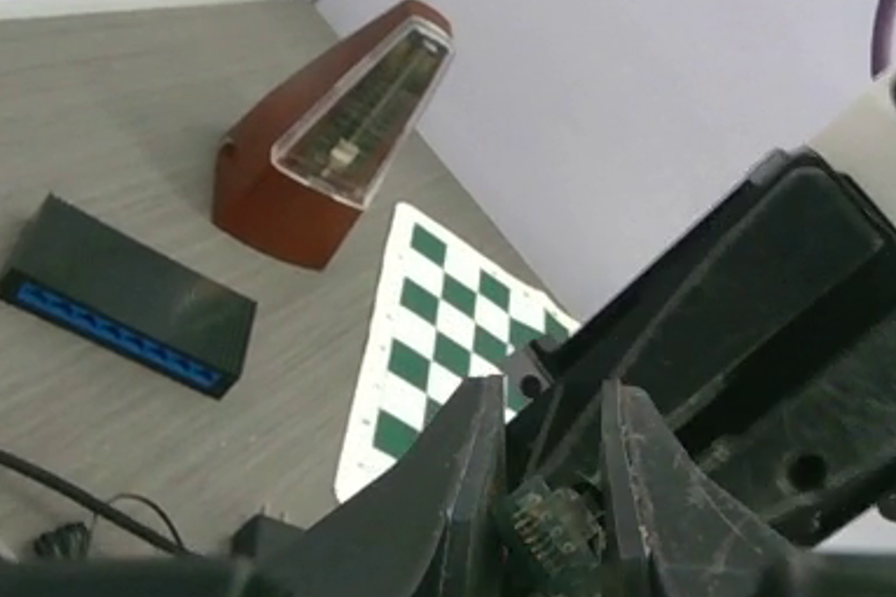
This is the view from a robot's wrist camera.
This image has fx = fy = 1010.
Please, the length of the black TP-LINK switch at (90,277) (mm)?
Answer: Around 141 millimetres, longest side.
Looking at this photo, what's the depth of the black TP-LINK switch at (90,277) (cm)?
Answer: 57 centimetres.
